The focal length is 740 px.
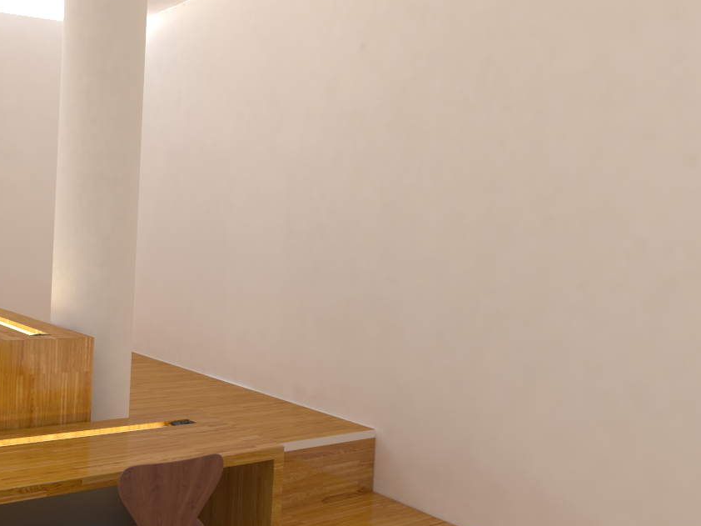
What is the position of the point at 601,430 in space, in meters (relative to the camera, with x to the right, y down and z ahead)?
(1.13, 0.75, 3.36)

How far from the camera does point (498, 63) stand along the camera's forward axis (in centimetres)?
386

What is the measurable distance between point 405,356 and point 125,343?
62.0 inches

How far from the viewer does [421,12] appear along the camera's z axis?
169 inches

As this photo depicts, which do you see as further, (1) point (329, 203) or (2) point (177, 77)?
(2) point (177, 77)

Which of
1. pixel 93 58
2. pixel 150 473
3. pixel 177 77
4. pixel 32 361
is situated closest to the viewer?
pixel 150 473

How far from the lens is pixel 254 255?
5.53 m

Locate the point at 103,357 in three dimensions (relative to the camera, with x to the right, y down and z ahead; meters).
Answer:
(-1.28, 0.49, 3.78)

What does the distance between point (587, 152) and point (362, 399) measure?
2.03 metres

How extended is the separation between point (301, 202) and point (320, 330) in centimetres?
90

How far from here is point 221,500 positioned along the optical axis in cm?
334

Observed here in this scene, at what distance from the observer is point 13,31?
6444mm

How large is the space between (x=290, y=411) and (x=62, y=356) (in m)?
1.91

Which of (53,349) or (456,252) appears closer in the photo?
(53,349)

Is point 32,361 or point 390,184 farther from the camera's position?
point 390,184

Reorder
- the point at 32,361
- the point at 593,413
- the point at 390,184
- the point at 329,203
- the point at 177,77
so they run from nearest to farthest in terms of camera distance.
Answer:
the point at 32,361 < the point at 593,413 < the point at 390,184 < the point at 329,203 < the point at 177,77

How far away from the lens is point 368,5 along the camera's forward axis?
464 centimetres

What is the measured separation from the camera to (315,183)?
16.4 ft

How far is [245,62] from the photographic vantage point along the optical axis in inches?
225

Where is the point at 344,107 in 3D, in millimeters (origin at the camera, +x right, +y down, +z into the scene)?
(-42, -1003, 4791)

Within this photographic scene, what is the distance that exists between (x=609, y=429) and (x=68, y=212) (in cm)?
282

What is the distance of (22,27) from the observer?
21.3 feet

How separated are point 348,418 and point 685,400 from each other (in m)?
2.15
